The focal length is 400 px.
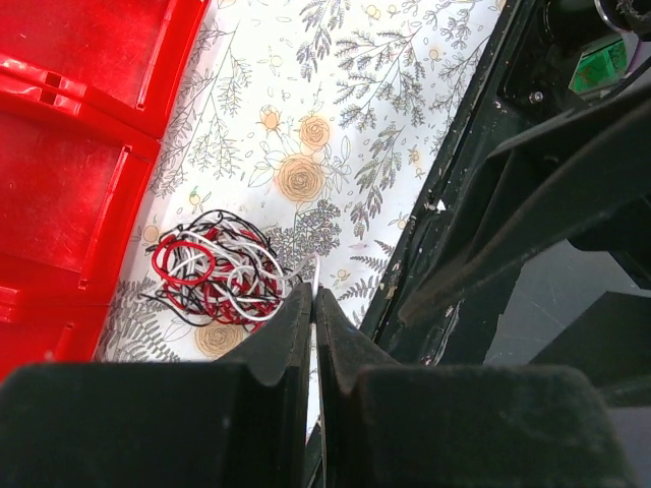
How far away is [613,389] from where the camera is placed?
0.135 metres

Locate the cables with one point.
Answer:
[219,268]

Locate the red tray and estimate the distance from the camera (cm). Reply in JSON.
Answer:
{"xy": [71, 194], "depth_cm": 29.1}

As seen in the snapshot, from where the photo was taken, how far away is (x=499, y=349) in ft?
1.355

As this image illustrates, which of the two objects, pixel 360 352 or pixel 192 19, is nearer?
pixel 360 352

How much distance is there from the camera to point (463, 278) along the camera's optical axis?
0.466ft

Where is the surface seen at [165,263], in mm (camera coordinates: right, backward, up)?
(-118, -309, -13)

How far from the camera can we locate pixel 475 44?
0.377 metres

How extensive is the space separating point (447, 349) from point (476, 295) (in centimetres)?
6.1

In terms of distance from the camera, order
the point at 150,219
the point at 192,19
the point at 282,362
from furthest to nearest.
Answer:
the point at 150,219 > the point at 192,19 > the point at 282,362

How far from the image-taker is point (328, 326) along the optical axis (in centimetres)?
10.0

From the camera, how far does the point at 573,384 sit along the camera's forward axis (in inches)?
1.31

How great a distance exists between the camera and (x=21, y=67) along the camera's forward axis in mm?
212

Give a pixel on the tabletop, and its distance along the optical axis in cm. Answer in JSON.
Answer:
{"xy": [306, 122], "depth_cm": 33.8}

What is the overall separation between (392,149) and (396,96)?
48 millimetres

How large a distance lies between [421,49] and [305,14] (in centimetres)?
11.1

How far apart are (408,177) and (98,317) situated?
277 mm

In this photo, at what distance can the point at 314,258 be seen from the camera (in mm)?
349

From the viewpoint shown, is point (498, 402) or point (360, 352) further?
point (360, 352)

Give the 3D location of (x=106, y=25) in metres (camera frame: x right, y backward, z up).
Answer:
(-0.155, -0.289, 0.163)
